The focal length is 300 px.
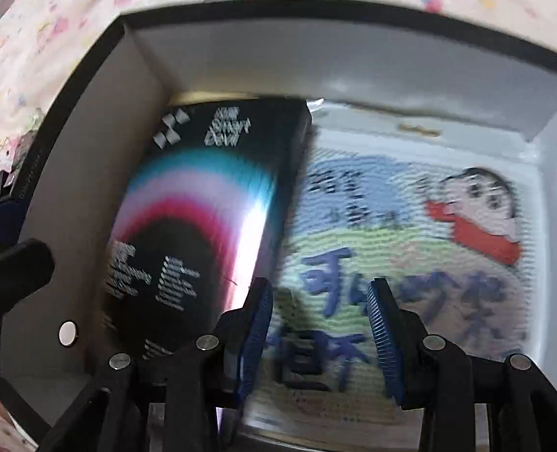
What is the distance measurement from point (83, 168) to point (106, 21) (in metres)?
0.28

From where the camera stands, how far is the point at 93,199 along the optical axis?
0.569ft

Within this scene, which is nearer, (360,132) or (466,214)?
(466,214)

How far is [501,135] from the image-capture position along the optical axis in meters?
0.15

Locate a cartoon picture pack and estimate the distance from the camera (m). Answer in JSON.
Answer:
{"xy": [420, 225], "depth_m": 0.138}

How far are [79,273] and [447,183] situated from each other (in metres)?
0.23

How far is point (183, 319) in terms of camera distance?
140mm

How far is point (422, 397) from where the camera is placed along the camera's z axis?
0.06 m

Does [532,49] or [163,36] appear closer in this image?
[532,49]

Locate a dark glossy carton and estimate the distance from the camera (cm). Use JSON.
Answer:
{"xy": [196, 225], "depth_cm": 15.2}

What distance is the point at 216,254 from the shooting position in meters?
0.14

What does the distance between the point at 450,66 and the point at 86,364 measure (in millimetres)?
276

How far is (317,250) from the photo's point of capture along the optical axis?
0.14m

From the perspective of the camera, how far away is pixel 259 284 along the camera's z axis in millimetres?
119

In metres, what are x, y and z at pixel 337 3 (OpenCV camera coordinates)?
(0.025, -0.107, 0.114)

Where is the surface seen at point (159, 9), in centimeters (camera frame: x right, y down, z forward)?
(-7.7, -12.7, 13.6)

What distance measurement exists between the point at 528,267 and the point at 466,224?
0.155ft

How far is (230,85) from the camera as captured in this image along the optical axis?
18.8 cm

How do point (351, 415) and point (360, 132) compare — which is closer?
point (351, 415)
